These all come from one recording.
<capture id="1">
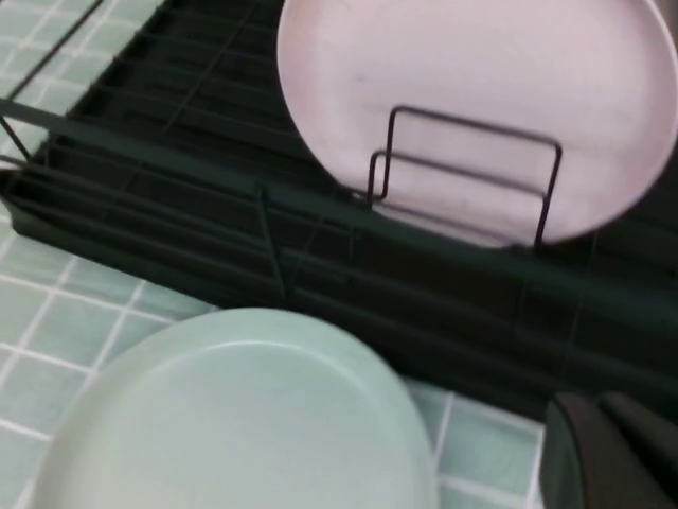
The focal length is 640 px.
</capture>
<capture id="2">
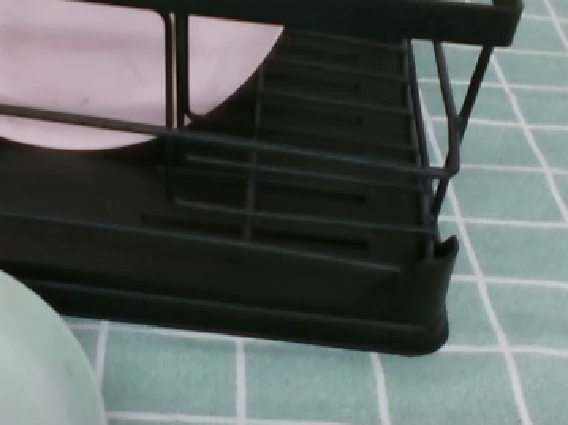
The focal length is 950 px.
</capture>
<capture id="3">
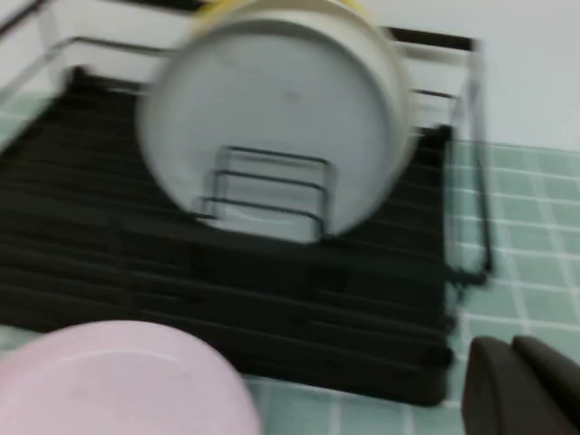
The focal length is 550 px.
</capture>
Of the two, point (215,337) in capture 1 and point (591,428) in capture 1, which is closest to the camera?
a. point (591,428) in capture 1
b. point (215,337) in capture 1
a

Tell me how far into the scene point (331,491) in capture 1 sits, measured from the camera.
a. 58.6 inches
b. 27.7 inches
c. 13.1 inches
c

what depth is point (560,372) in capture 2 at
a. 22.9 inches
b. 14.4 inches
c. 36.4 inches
b

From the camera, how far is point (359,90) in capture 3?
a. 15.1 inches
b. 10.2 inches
a

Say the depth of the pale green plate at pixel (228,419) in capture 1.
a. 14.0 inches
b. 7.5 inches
a

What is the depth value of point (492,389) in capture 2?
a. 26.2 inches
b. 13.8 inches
b

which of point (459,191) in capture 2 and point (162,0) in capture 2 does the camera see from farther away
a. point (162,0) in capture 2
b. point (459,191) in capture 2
b

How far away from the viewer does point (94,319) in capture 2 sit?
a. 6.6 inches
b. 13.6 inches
b

